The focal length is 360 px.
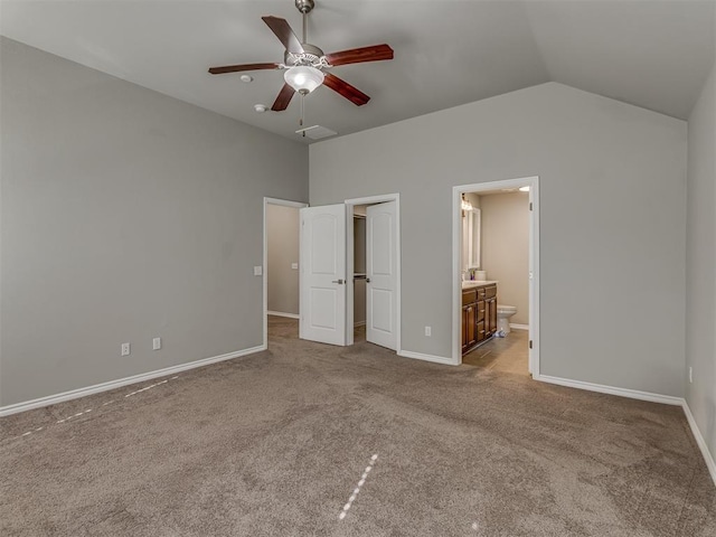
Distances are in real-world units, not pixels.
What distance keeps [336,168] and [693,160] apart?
3906mm

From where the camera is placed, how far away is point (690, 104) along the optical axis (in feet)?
8.94

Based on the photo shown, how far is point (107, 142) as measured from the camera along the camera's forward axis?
351 centimetres

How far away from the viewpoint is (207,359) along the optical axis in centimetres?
434

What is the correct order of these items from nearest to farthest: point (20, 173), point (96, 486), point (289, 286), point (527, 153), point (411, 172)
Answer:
point (96, 486)
point (20, 173)
point (527, 153)
point (411, 172)
point (289, 286)

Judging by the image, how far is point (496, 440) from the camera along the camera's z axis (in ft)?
8.20

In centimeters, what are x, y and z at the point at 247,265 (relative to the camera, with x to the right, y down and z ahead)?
(-145, -4, 479)

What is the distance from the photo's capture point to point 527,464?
2197mm

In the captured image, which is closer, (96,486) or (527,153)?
(96,486)

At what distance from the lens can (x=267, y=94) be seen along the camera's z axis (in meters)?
3.85

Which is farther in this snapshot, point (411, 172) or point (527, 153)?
point (411, 172)

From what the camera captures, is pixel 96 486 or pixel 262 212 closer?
pixel 96 486

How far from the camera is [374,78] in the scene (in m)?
3.50

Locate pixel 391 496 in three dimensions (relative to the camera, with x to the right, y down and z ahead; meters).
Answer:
(0.17, 1.20, 1.92)

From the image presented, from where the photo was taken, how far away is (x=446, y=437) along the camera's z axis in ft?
8.31

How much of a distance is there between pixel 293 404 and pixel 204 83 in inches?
127

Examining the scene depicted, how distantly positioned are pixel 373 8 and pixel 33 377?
396 centimetres

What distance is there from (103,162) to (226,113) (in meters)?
1.52

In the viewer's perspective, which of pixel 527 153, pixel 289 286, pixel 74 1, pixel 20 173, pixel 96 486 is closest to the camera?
pixel 96 486

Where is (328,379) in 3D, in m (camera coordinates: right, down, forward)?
(-0.31, 1.15, 3.77)

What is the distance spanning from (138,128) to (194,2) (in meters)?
1.74

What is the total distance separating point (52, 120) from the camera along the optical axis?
3164 mm

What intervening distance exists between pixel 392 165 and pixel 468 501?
3.85 metres
